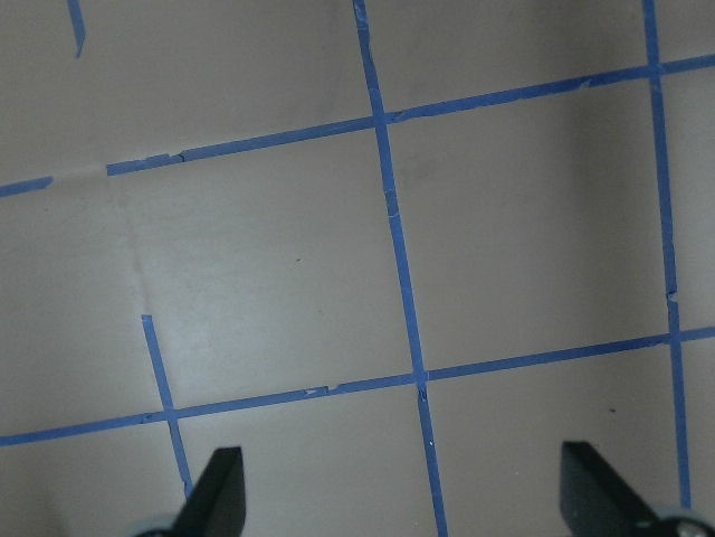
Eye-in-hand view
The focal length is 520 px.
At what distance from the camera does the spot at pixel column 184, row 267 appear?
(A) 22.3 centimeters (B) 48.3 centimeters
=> B
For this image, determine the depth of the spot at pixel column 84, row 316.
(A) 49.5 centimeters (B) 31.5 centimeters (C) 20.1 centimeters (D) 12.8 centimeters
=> A
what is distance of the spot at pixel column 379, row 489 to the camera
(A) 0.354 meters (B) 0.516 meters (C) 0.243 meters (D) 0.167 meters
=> B
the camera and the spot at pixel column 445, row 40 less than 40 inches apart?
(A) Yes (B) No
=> A
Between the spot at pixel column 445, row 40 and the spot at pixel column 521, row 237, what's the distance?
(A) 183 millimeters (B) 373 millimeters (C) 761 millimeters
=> A
